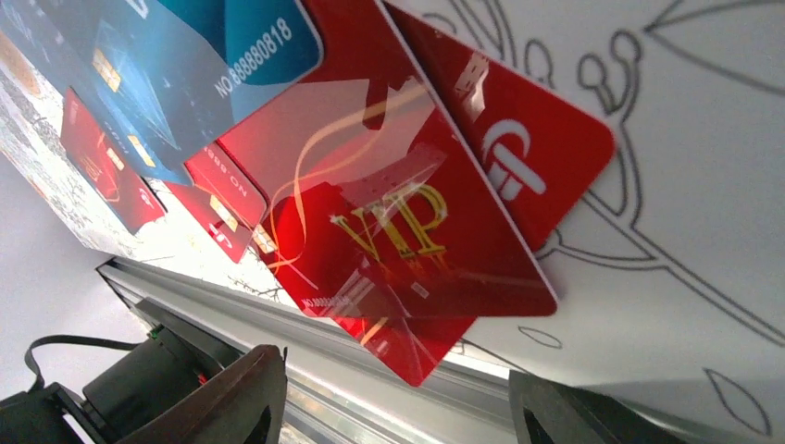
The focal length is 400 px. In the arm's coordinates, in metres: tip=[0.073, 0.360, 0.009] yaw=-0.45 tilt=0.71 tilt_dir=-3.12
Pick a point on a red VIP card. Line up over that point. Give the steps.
Red VIP card: pixel (389, 231)
Going straight down, the gripper lands at: (406, 361)
Error right in the picture ~ -0.003 m
Error up in the picture ~ 0.042 m
Picture right, in the arm's axes = (cos(yaw), sin(yaw)) = (cos(-0.45), sin(-0.45)) = (0.900, -0.435)
Picture up, in the arm's axes = (-sin(yaw), cos(yaw)) = (0.435, 0.900)
Move = error right * picture right + error up * picture up = -0.003 * (0.900, -0.435) + 0.042 * (0.435, 0.900) = (0.016, 0.039) m
New position = tip + move = (0.073, 0.360) + (0.016, 0.039) = (0.089, 0.399) m
Distance to move = sqrt(0.016**2 + 0.039**2) = 0.042 m
Lined up already (within 0.02 m)? 0.042 >= 0.02, so no
